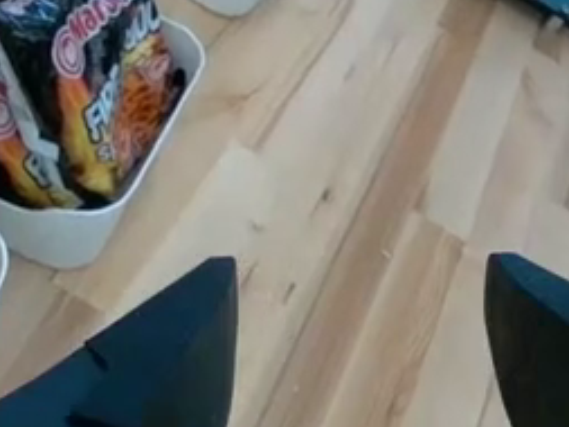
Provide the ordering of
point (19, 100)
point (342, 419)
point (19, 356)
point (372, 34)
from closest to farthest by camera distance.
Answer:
point (19, 100) → point (19, 356) → point (342, 419) → point (372, 34)

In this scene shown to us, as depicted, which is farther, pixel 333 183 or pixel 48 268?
pixel 333 183

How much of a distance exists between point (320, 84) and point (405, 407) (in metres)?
0.24

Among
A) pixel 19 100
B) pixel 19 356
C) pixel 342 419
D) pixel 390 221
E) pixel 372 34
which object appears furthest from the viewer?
pixel 372 34

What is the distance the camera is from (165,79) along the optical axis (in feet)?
1.35

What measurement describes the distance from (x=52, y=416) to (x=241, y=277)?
1.265ft

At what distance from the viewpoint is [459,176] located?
550 millimetres

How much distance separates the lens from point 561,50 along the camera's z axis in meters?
0.68

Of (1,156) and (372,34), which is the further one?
(372,34)

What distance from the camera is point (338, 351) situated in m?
0.44

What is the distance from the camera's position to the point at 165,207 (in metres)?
0.45

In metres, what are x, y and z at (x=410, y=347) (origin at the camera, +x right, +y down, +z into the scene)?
(0.079, 0.083, 0.462)

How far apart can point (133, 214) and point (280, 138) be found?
0.402ft

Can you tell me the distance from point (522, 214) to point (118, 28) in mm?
340

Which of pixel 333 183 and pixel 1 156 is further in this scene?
pixel 333 183

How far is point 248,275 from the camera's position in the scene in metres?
0.45

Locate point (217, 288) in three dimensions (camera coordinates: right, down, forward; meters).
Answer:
(-0.009, 0.009, 0.094)

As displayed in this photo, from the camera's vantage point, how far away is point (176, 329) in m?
0.08

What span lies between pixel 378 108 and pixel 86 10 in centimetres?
27.4

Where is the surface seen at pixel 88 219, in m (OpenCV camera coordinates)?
(-0.096, 0.002, 0.359)

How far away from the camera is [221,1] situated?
1.761 ft

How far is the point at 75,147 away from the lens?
344 millimetres

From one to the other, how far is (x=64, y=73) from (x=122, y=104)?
0.07 metres
